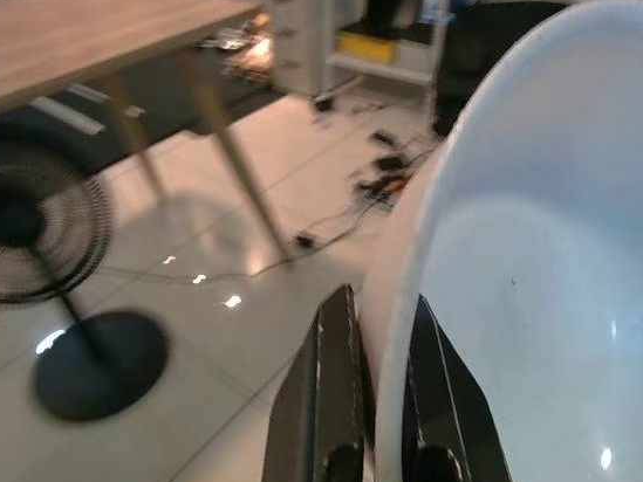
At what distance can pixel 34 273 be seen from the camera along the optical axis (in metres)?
0.872

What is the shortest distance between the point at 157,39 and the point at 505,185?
86.8 centimetres

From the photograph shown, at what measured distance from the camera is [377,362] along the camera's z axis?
0.070 m

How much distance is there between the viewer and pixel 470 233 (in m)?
0.124

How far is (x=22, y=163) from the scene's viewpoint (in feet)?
2.756

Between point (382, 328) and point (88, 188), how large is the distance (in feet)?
3.183

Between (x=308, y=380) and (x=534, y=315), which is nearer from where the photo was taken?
(x=308, y=380)

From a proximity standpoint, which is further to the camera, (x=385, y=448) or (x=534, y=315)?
(x=534, y=315)

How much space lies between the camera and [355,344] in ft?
0.258

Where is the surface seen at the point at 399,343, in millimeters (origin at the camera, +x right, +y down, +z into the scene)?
(11, 15, 68)

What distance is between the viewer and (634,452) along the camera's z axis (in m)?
0.132

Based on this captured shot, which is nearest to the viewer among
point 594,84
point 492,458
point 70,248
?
point 492,458

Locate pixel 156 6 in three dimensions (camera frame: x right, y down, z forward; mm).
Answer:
(-351, -500, 1011)

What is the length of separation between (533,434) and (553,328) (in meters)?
0.030

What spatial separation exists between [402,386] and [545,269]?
0.085 meters

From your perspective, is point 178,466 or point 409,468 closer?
point 409,468

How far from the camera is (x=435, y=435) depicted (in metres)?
0.064

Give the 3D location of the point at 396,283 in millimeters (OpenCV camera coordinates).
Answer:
(11, 6, 69)

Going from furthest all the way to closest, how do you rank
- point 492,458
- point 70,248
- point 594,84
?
point 70,248 → point 594,84 → point 492,458

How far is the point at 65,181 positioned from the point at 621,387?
3.130ft

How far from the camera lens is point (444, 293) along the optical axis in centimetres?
12.0

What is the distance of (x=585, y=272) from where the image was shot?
0.140m

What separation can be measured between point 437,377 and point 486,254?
0.205 ft
